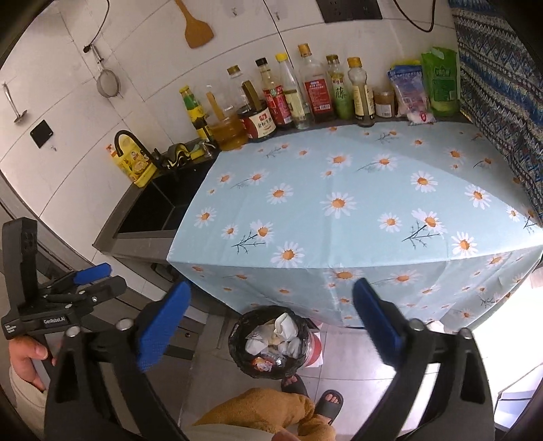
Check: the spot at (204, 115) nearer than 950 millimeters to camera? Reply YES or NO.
YES.

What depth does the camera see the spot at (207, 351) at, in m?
Around 1.105 meters.

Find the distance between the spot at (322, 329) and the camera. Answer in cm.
Roughly 99.5 centimeters from the viewpoint.

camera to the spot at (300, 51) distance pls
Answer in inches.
Close to 16.3 inches.

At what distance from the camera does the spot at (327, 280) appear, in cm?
The spot at (327, 280) sits about 34.1 centimeters away.

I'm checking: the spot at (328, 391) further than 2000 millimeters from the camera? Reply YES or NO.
NO.

